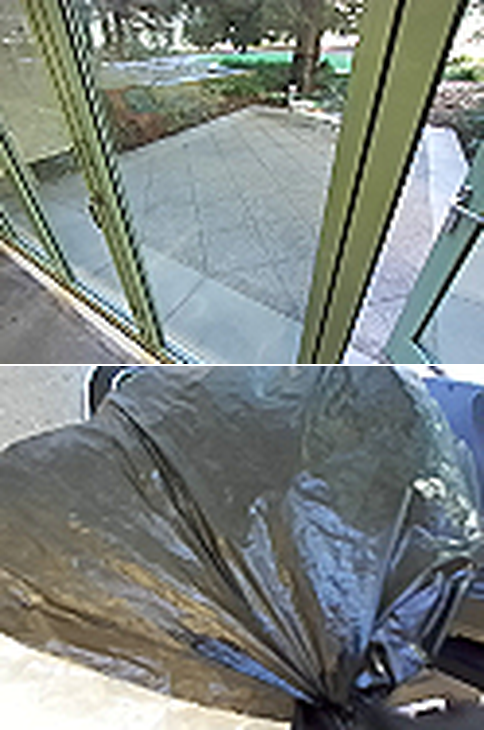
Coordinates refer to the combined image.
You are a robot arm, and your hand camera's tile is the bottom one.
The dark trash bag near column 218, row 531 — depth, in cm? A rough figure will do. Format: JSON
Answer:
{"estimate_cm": 14}
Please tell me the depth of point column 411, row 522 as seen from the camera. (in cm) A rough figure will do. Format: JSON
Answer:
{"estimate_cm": 14}
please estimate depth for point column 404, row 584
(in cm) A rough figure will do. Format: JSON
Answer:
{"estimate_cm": 13}
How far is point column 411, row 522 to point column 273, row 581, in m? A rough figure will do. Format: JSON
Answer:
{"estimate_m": 0.06}
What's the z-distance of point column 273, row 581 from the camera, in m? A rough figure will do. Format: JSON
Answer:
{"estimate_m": 0.13}
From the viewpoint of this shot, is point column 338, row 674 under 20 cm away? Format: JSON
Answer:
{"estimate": true}
